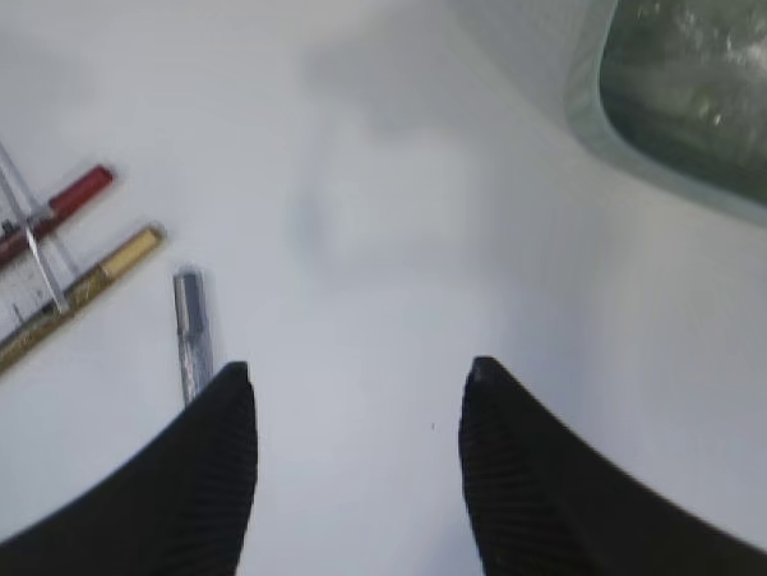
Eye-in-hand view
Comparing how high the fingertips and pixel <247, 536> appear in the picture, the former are higher.
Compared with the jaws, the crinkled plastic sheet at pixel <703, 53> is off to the right.
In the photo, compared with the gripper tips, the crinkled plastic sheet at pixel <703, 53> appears higher.
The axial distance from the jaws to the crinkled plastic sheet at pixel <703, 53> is 22.0 centimetres.
